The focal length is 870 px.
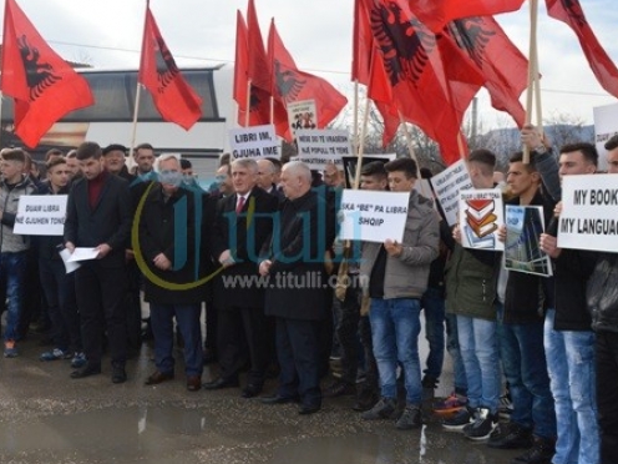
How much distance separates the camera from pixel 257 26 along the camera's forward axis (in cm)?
958

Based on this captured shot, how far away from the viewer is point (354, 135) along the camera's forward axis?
7759 millimetres

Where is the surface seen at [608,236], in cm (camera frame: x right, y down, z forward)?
(154, 2, 462)

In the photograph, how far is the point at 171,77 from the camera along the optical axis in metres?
10.1

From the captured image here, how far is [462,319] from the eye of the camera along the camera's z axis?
6285mm

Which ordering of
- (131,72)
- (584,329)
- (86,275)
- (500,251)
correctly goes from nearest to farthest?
(584,329) < (500,251) < (86,275) < (131,72)

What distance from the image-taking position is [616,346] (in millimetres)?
4765

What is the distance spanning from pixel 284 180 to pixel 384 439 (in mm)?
2119

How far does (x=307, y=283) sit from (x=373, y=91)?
73.5 inches

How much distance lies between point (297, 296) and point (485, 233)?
65.3 inches

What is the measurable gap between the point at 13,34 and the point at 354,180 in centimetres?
434

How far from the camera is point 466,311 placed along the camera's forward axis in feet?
20.3

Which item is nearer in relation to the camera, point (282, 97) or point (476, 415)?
point (476, 415)

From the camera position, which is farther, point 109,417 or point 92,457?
point 109,417

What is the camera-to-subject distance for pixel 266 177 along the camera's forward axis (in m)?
7.45

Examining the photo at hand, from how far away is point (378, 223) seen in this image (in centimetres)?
643

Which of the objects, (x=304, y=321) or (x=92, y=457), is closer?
(x=92, y=457)

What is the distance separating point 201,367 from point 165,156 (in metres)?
1.91

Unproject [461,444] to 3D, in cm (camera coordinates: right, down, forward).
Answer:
(104, 146, 608)

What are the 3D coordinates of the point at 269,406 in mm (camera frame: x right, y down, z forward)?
(-315, 1389, 6969)

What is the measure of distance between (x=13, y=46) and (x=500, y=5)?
534 cm

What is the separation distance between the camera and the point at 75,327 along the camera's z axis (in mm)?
8280

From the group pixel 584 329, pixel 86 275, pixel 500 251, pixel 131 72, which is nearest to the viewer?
pixel 584 329
